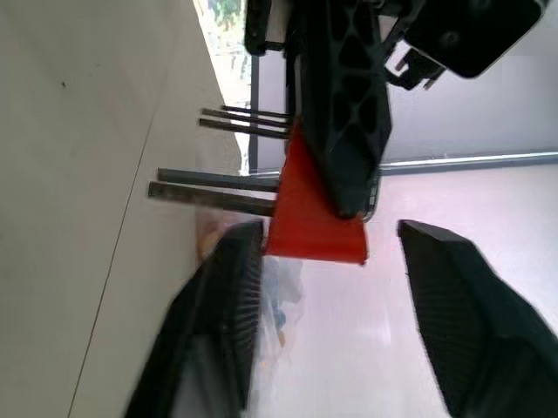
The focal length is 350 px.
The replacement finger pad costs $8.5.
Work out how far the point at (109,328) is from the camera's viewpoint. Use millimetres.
309 millimetres or so.
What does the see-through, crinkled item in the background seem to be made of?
It seems to be made of thin clear plastic.
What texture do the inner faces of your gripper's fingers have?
Ridged, with rows of grooves
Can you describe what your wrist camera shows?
Two dark gripper fingers reach in from the bottom, with a red piece just beyond them that has thin dark rods sticking out to the left. A black mechanical part with triangular recesses meets the red piece from above. Behind them are pale surfaces, a clear plastic item and a bright opening near the top.
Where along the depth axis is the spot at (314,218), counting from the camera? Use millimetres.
The depth is 96 millimetres.
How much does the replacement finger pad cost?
$8.5
